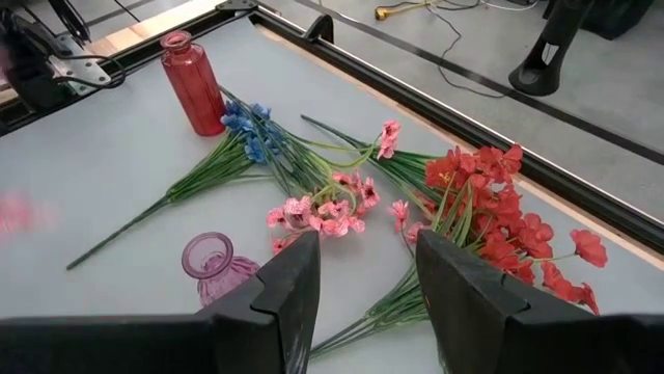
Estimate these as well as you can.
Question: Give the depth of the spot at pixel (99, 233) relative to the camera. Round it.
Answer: ~15 inches

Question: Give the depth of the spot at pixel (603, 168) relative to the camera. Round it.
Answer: ~61 inches

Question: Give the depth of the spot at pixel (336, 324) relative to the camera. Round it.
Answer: ~13 inches

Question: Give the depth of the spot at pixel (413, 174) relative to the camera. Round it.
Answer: ~15 inches

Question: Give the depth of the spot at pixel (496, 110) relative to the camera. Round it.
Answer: ~71 inches

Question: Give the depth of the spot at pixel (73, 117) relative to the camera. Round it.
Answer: ~20 inches

